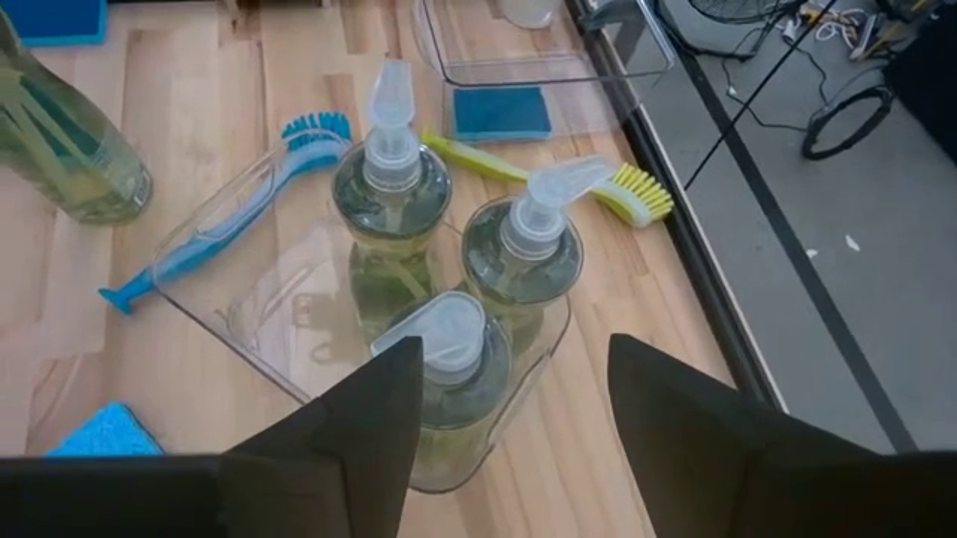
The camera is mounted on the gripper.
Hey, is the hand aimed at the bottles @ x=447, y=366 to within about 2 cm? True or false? False.
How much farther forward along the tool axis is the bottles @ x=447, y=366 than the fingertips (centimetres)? Around 6.4 cm to go.
